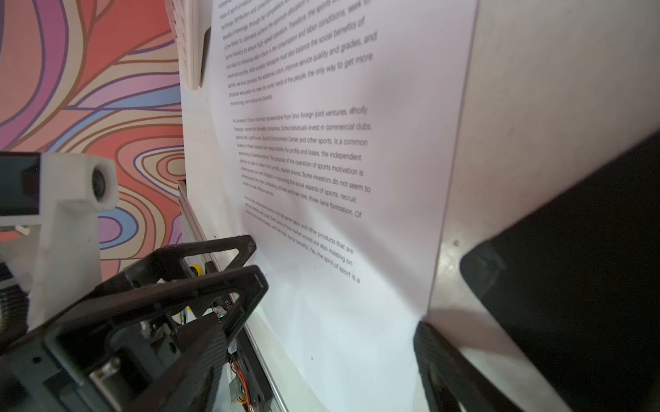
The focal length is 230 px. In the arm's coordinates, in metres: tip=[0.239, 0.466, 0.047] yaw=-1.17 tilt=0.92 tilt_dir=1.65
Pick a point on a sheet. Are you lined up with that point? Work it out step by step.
Sheet: pixel (321, 160)
Going straight down, the gripper lands at: (368, 303)
Error right in the picture: about -0.035 m
Error up in the picture: about 0.065 m
Picture right, in the arm's axes = (cos(yaw), sin(yaw)) = (cos(-1.17), sin(-1.17)) = (0.390, -0.921)
Picture up, in the arm's axes = (-sin(yaw), cos(yaw)) = (0.921, 0.390)
Move = error right * picture right + error up * picture up = -0.035 * (0.390, -0.921) + 0.065 * (0.921, 0.390) = (0.046, 0.058) m
Goal = tip + move = (0.239, 0.466) + (0.046, 0.058) = (0.285, 0.524) m
Distance to move = sqrt(0.046^2 + 0.058^2) = 0.074 m
Lined up (within 0.02 m)? 0.074 >= 0.02, so no
